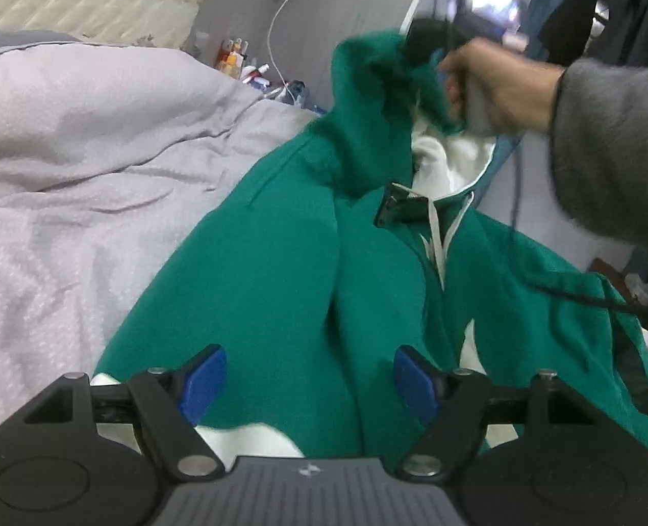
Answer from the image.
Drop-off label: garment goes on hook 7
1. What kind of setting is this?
It looks like a bedroom, beside a bed with pale bedding.
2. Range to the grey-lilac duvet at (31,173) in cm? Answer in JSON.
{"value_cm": 23.8}
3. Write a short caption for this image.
Green garment held up beside a bed
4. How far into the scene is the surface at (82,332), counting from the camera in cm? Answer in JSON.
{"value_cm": 17.3}
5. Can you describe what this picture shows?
A gripper with blue pads on its fingers is in front of a green garment with pale ties, while a hand in a grey sleeve holds a device with a dark cord near the top of the garment.
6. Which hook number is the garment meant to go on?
Hook 7
